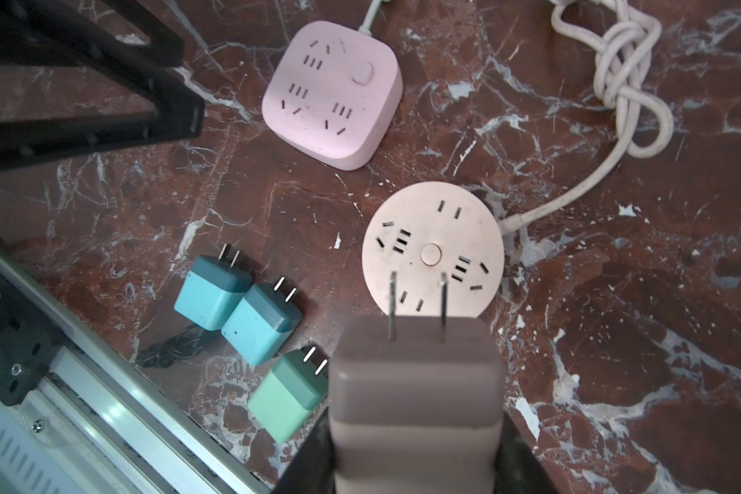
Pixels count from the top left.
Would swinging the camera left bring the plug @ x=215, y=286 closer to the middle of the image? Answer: yes
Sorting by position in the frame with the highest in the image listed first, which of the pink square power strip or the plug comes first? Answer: the pink square power strip
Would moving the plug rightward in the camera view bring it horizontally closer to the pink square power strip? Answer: yes
